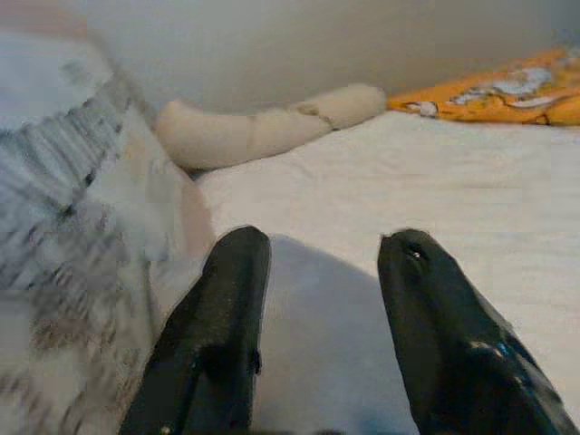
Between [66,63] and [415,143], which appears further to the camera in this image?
[415,143]

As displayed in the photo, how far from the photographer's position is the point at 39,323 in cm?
16.7

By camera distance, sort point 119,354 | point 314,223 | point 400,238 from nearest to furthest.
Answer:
point 400,238
point 119,354
point 314,223

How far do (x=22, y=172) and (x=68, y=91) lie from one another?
0.242m

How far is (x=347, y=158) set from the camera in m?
0.911

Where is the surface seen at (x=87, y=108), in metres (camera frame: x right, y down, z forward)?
(-0.254, -0.138, 0.454)

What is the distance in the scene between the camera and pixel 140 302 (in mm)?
285

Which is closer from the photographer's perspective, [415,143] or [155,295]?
[155,295]

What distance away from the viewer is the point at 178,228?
565mm

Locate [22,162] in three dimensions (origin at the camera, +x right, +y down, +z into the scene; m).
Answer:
(-0.170, -0.036, 0.230)

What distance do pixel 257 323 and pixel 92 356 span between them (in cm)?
16.2

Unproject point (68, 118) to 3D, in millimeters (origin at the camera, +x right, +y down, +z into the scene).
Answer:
(-224, -101, 366)

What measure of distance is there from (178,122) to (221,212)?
0.305 m

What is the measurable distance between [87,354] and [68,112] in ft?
0.946

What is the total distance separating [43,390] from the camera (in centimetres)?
15.0

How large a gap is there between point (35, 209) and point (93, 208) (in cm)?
8.1

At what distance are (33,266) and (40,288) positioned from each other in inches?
0.50

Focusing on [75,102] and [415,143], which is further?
[415,143]

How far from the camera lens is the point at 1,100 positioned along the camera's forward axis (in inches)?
9.97

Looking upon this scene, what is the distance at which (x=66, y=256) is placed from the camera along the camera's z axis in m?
0.218

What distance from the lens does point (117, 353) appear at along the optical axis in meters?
0.214

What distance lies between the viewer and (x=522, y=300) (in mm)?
415

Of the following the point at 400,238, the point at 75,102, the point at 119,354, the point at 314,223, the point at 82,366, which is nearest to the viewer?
the point at 400,238
